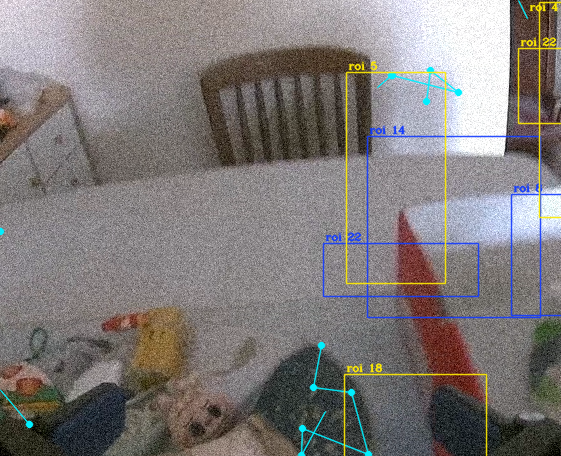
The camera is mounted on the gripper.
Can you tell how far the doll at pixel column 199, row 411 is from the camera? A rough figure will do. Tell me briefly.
I'd estimate 307mm.
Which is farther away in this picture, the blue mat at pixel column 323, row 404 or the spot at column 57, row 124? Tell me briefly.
I think the spot at column 57, row 124.
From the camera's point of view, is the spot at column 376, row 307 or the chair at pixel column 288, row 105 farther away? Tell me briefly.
The chair at pixel column 288, row 105 is more distant.
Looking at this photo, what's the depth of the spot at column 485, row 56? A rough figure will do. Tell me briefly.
1212mm or so.
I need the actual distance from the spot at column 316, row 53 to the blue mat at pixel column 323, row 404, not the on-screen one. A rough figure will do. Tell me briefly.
Looks like 1039mm.
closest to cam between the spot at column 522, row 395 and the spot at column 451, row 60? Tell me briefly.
The spot at column 522, row 395 is closest.
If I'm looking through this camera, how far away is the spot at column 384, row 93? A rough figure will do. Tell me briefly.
It's 1287mm away.
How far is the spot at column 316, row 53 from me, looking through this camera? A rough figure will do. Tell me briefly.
Its depth is about 1184mm.
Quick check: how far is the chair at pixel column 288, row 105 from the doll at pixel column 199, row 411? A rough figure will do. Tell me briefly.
They're about 1092mm apart.
